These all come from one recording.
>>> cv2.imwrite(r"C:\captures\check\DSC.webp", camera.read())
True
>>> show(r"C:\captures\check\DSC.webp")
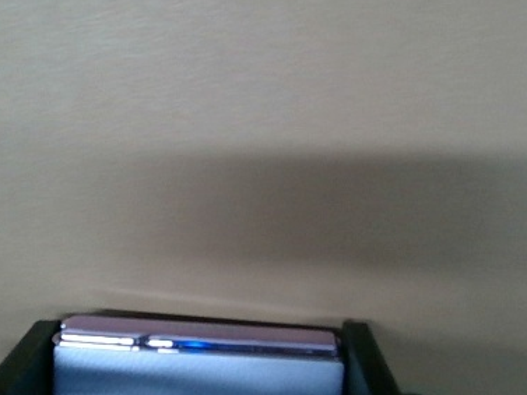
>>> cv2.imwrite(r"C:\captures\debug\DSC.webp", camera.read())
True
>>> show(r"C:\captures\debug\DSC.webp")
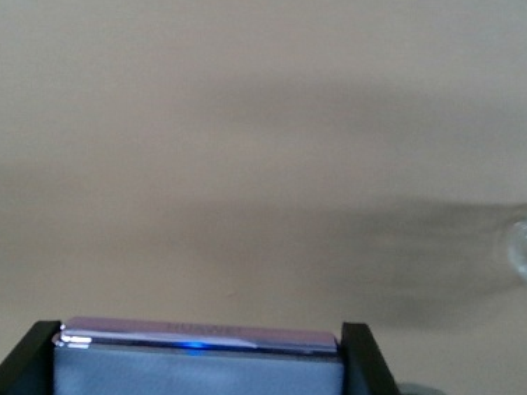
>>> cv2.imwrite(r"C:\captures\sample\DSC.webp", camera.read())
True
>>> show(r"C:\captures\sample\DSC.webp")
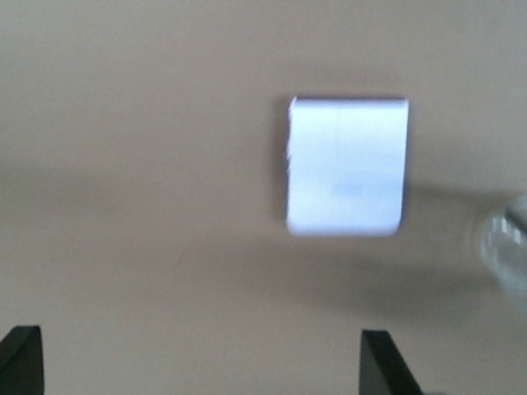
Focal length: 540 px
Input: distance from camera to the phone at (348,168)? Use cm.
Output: 34.7 cm
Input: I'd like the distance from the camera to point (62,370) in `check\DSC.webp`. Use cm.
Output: 13.5 cm
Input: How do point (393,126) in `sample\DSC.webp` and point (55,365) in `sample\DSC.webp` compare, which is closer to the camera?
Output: point (393,126) in `sample\DSC.webp`
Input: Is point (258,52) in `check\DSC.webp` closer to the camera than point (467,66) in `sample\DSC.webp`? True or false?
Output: true
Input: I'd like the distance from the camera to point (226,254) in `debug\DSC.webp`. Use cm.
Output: 38.6 cm
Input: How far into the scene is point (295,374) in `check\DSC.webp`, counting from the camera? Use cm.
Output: 13.8 cm
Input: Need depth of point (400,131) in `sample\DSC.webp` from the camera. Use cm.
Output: 34.0 cm
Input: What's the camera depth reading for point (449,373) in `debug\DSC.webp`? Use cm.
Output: 44.4 cm
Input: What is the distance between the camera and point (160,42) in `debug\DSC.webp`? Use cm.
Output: 33.0 cm
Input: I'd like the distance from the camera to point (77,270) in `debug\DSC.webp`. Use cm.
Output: 37.6 cm
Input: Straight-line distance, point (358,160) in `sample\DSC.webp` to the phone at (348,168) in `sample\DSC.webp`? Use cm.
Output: 0.8 cm
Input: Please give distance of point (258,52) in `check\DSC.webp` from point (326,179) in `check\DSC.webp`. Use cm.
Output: 3.9 cm
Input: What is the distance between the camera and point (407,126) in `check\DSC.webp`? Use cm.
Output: 14.5 cm
